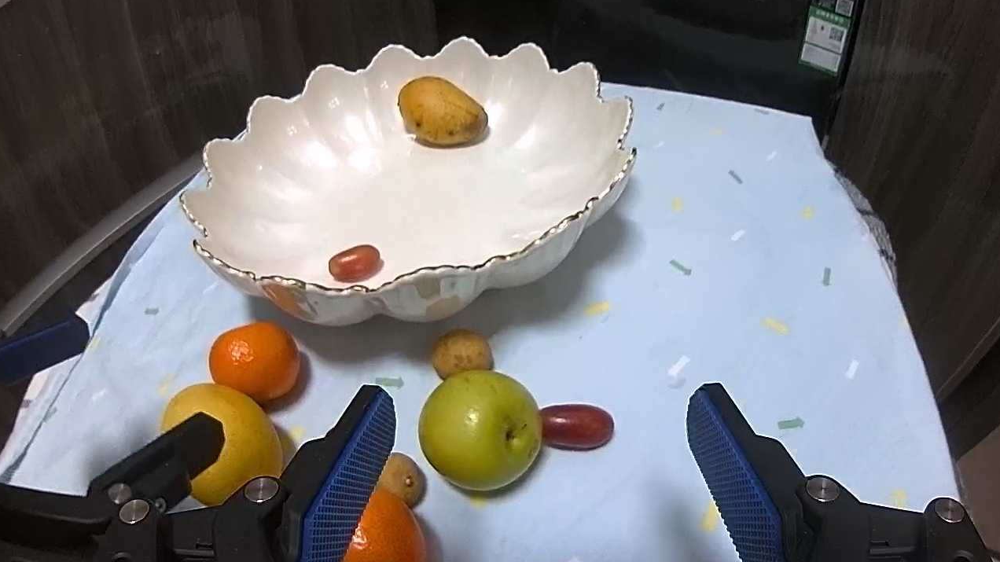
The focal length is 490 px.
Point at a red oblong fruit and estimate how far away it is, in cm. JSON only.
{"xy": [570, 427], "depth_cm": 19.1}
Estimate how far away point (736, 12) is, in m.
0.43
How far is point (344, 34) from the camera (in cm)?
61.4
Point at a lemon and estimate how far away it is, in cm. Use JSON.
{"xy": [251, 452], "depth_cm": 15.4}
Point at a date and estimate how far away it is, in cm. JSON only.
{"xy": [356, 263], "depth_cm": 25.5}
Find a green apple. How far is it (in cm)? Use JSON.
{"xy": [478, 424], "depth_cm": 16.3}
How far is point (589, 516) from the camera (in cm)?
17.3
